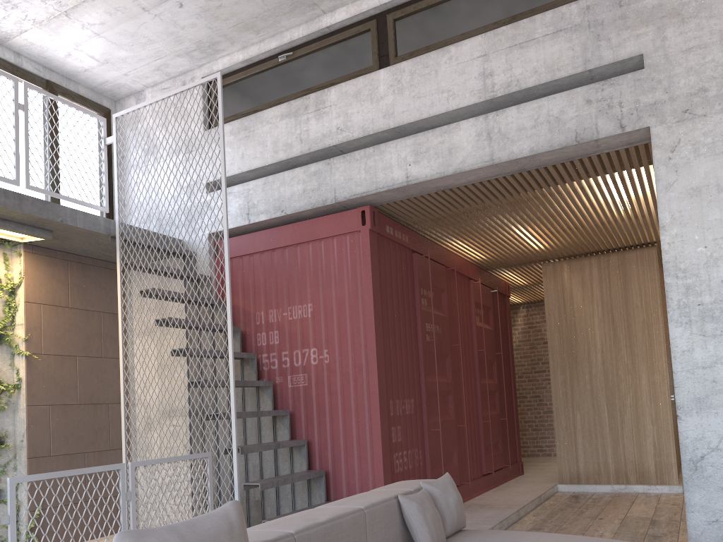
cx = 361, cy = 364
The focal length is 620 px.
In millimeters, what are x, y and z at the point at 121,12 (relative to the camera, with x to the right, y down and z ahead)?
(-2248, -3301, 5806)

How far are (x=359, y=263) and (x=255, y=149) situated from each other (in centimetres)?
171

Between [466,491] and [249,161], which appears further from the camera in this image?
[466,491]

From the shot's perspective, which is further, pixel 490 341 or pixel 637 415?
pixel 490 341

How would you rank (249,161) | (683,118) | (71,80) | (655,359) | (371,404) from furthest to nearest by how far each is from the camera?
(655,359) > (71,80) > (249,161) > (371,404) > (683,118)

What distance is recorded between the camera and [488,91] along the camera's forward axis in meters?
5.18

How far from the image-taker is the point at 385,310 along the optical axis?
19.8 feet

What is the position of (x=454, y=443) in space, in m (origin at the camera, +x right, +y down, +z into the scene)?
(1.09, 0.93, 7.25)

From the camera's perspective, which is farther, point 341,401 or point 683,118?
point 341,401

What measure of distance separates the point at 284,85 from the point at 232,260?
73.0 inches

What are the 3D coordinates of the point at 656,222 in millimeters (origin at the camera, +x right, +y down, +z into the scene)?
(3841, -1846, 8069)

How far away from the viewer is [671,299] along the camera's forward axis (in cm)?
446

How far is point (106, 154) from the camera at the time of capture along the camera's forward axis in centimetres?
598

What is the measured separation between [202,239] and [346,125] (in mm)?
1988

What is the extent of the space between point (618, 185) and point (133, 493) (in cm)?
508

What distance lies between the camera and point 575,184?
5858 mm

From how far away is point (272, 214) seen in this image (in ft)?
20.4

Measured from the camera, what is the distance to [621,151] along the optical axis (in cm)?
502

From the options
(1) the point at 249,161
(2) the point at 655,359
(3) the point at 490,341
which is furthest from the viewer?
(3) the point at 490,341

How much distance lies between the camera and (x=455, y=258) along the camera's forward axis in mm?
7876

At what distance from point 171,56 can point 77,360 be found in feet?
11.0

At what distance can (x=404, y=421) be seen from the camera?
243 inches

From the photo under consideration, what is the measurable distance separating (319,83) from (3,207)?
3.11 metres
